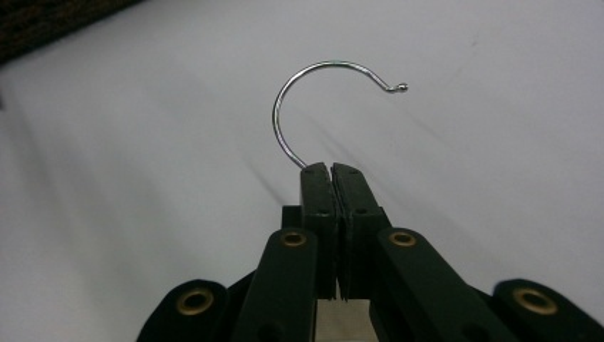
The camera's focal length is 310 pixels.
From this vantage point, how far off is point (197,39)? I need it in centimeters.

Maybe 21.2 centimeters.

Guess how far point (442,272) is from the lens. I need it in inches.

The depth is 2.3 inches.

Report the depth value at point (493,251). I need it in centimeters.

13.1 centimeters or so.

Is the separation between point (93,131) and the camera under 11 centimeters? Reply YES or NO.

NO.

